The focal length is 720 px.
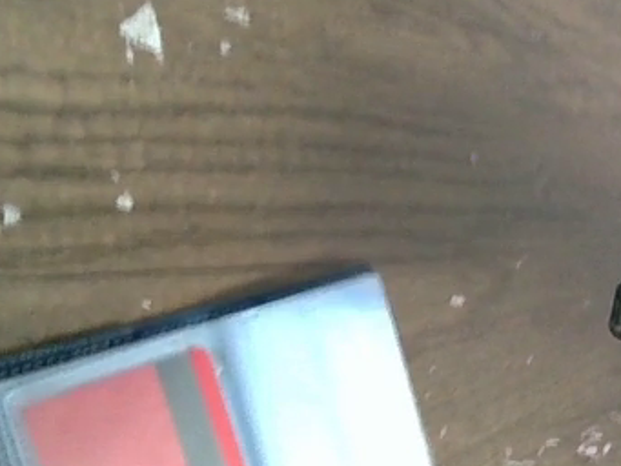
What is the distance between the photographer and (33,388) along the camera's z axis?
0.173 metres

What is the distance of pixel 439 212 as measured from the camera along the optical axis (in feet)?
1.056

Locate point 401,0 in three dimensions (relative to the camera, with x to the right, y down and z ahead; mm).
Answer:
(43, -108, 343)

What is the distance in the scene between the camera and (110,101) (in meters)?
0.224

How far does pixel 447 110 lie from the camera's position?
0.347m

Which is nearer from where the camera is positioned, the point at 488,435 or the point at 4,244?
the point at 4,244

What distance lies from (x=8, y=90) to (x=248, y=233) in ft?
0.268

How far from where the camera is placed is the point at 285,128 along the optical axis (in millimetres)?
269

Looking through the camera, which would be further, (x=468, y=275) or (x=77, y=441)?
(x=468, y=275)

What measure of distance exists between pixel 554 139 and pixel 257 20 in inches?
8.64

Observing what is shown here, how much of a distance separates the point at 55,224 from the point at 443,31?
232 mm

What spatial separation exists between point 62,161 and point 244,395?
83 mm

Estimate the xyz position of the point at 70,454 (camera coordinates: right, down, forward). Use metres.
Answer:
(-0.058, 0.053, 0.174)

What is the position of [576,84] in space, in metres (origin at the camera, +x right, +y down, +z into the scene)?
(0.173, -0.096, 0.458)

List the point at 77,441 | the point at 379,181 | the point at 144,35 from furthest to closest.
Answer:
the point at 379,181
the point at 144,35
the point at 77,441

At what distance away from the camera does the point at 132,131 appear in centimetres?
22.5

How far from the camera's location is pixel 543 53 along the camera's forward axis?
0.436m

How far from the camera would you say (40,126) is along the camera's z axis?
0.678 feet

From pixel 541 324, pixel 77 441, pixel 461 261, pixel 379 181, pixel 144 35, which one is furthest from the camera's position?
pixel 541 324

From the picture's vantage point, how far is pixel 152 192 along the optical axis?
0.736 feet

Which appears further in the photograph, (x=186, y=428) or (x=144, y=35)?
(x=144, y=35)

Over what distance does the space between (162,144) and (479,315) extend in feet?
0.549

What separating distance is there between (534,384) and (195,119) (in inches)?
8.24
